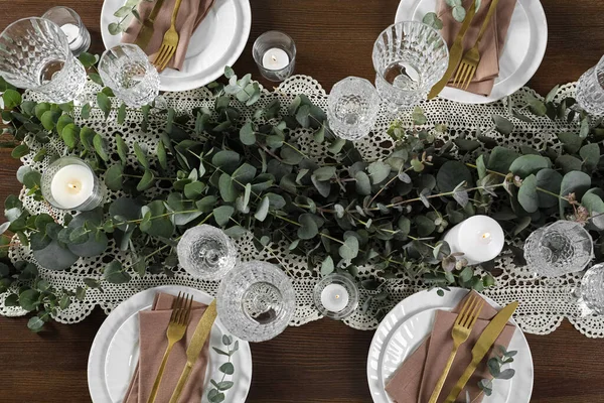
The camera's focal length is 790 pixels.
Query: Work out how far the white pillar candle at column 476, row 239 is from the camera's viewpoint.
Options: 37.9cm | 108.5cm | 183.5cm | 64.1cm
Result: 108.5cm
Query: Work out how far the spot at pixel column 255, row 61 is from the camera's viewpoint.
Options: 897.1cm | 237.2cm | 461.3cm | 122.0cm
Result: 122.0cm
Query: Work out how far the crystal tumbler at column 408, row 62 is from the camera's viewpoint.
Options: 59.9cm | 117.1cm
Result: 117.1cm
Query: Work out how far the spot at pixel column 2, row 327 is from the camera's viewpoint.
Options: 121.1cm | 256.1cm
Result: 121.1cm
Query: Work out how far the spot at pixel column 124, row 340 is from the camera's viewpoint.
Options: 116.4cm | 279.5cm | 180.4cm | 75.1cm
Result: 116.4cm
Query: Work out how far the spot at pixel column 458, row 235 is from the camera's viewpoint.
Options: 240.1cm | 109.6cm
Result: 109.6cm
